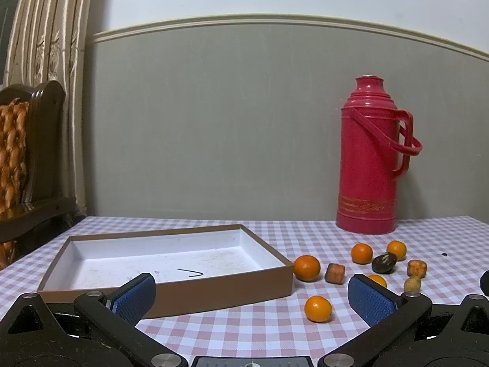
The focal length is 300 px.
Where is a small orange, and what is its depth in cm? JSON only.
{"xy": [317, 308], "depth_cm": 31.4}
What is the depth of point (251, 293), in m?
0.361
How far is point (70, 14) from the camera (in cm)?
62.8
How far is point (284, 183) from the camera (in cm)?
77.2
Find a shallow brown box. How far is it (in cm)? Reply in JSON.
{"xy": [98, 260], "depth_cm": 46.6}
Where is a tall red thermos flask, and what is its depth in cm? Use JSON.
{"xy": [371, 168], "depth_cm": 60.6}
